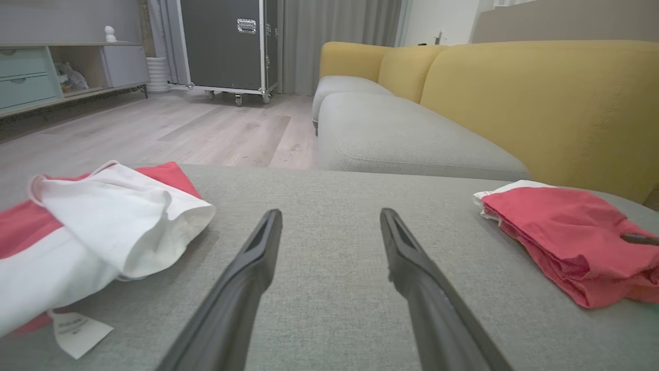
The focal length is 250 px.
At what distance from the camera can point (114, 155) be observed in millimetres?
1272

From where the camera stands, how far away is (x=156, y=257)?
0.594ft

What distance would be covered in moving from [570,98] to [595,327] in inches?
27.25

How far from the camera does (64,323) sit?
0.505ft

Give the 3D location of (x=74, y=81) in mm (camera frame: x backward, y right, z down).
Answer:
(-1814, -1941, -883)

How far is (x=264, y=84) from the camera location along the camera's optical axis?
239.4cm

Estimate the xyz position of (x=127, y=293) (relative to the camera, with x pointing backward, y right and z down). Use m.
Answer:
(-0.185, -0.153, 0.074)

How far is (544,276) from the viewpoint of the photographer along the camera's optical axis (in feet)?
0.771

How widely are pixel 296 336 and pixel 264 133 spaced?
69.58 inches

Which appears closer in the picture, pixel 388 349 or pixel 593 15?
pixel 388 349

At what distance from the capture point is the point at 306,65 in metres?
3.329

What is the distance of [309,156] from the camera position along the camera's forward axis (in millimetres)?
1508

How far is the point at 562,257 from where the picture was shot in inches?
8.39

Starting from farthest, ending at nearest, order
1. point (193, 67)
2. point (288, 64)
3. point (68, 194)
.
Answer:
point (288, 64), point (193, 67), point (68, 194)

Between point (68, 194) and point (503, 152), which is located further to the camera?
point (503, 152)

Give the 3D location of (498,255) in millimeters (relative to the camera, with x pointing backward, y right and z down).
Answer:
(-255, 173, 61)

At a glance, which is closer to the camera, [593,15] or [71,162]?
[593,15]

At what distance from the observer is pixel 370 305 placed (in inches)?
7.69

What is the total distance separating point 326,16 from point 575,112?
326.6 cm

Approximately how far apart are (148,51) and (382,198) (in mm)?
3429

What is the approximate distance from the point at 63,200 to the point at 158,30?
3.677 m

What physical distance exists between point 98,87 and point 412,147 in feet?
8.363

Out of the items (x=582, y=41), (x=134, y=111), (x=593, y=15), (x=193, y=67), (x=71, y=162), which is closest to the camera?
(x=582, y=41)
